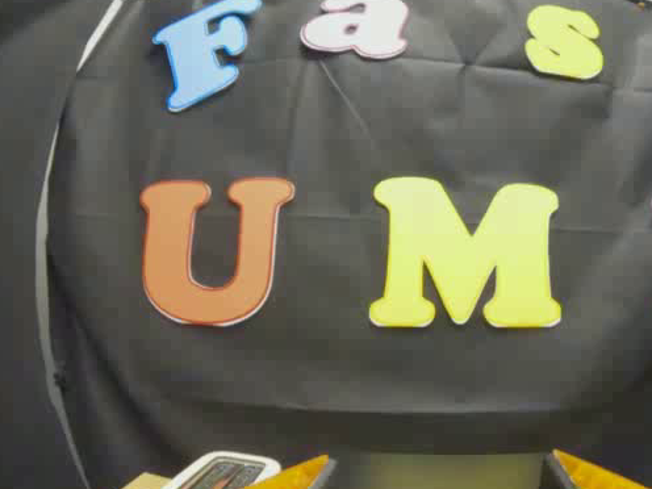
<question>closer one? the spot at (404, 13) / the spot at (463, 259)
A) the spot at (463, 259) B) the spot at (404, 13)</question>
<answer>A</answer>
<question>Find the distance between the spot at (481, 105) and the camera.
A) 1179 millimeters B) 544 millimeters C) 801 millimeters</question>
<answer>C</answer>
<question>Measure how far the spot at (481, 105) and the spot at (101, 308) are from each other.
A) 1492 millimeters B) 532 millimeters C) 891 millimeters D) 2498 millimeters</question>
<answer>C</answer>
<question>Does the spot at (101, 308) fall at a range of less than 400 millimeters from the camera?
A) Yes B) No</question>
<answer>B</answer>
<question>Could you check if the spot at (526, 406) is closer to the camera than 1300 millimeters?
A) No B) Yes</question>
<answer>B</answer>
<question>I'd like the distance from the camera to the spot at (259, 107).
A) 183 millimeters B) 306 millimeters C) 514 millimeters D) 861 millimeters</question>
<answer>D</answer>
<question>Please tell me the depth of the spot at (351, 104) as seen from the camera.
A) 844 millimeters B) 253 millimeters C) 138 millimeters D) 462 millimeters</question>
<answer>A</answer>
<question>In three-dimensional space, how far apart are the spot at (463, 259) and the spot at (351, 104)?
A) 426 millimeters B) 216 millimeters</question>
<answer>A</answer>
